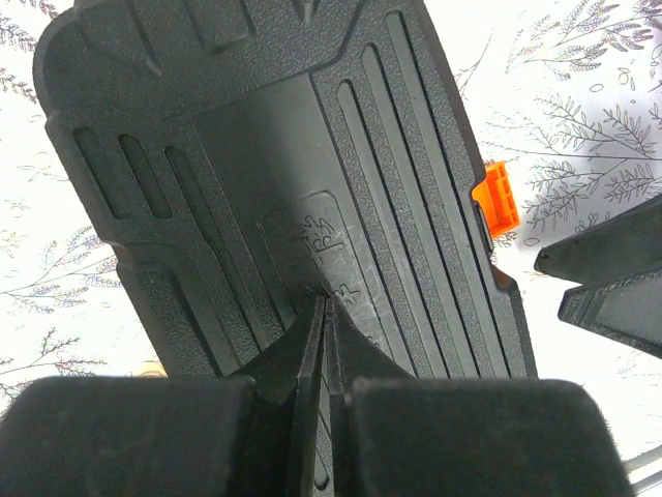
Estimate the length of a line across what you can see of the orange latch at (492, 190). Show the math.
True size ~ 3.6 cm
Endpoints: (486, 168), (503, 233)
Size in pixels = sqrt((503 - 486)**2 + (233 - 168)**2) = 67 px
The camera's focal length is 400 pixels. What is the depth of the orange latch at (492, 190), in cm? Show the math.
Depth = focal length * true size / size in pixels = 400 * 3.6 / 67 = 21.5 cm
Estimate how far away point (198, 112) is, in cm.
13.2
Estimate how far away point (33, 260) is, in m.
0.193
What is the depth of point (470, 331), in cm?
15.8
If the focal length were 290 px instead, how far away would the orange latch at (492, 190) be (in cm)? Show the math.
Depth = focal length * true size / size in pixels = 290 * 3.6 / 67 = 15.6 cm
